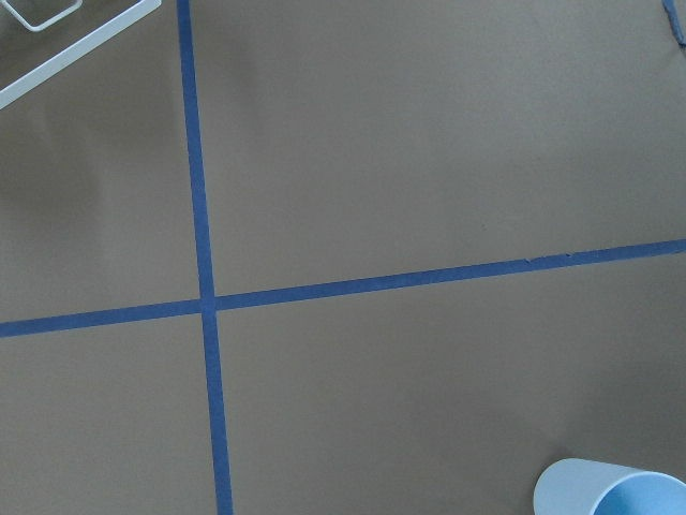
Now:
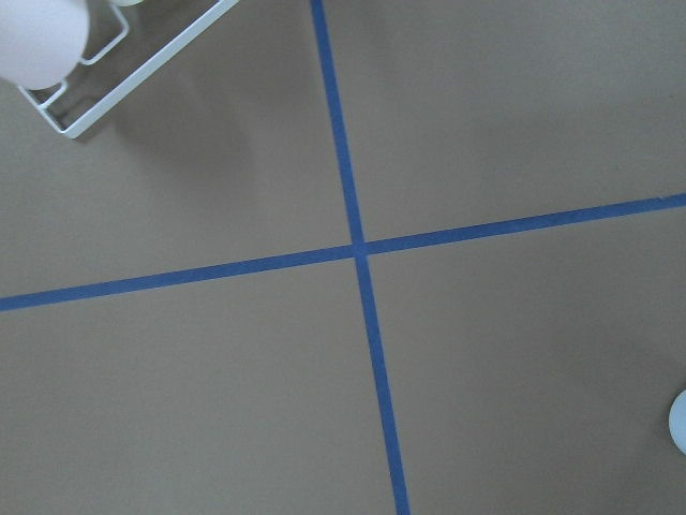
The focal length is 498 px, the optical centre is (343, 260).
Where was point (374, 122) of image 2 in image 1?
[234, 171]
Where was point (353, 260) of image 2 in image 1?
[200, 315]
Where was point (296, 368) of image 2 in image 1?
[127, 435]
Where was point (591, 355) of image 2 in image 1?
[452, 427]
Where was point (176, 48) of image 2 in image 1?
[30, 85]
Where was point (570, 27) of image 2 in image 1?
[439, 87]
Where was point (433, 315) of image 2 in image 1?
[284, 379]
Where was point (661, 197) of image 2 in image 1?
[528, 260]
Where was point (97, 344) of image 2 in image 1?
out of view
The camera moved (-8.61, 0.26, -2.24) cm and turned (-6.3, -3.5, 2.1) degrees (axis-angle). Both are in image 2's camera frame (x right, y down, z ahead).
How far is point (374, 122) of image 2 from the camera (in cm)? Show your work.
In image 1: (234, 171)
Lens distortion: small
Without the rotation = (234, 171) rotated by (6.3, 3.5, -2.1) degrees = (259, 118)
Shift in x = 259 - 374 = -115 px
Pixels from centre = 259 - 343 = -84 px
Depth = (focal length * move right - pixels from centre * move ahead) / shift = (498 * (-8.61) - (-84) * (-2.24)) / (-115) = (-4287.78 - 188.16) / (-115) = -4475.94 / (-115) = 38.9 cm
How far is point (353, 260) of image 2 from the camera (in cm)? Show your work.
In image 1: (200, 315)
Lens distortion: small
Without the rotation = (200, 315) rotated by (6.3, 3.5, -2.1) degrees = (234, 264)
Shift in x = 234 - 353 = -119 px
Pixels from centre = 234 - 343 = -109 px
Depth = (focal length * move right - pixels from centre * move ahead) / shift = (498 * (-8.61) - (-109) * (-2.24)) / (-119) = (-4287.78 - 244.16) / (-119) = -4531.94 / (-119) = 38.1 cm
